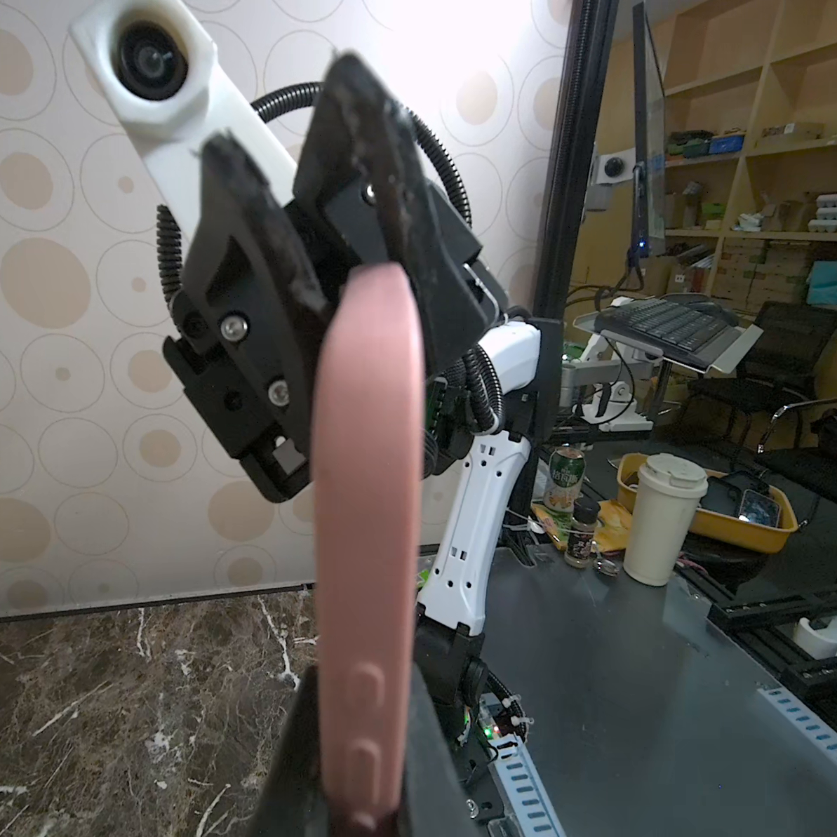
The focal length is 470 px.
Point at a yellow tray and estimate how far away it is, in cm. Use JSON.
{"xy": [713, 525], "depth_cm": 104.9}
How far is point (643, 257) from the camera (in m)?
0.510
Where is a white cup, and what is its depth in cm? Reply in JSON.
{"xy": [671, 481], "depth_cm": 70.4}
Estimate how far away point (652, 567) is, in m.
0.761
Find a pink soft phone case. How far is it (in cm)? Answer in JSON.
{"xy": [382, 613], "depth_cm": 5.7}
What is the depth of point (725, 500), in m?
1.107
